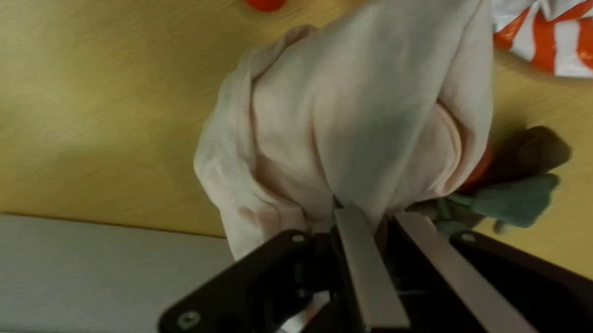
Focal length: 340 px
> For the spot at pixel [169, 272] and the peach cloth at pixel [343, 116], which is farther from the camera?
spot at pixel [169, 272]
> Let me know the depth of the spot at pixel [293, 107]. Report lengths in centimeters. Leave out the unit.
14.7
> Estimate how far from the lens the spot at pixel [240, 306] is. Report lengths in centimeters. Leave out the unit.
8.3
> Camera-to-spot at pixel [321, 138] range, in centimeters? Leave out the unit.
14.7
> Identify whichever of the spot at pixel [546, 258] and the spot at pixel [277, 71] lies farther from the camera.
spot at pixel [546, 258]
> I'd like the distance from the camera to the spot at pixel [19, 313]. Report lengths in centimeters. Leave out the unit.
43.0
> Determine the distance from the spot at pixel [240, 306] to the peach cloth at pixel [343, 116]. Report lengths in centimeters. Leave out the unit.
8.9
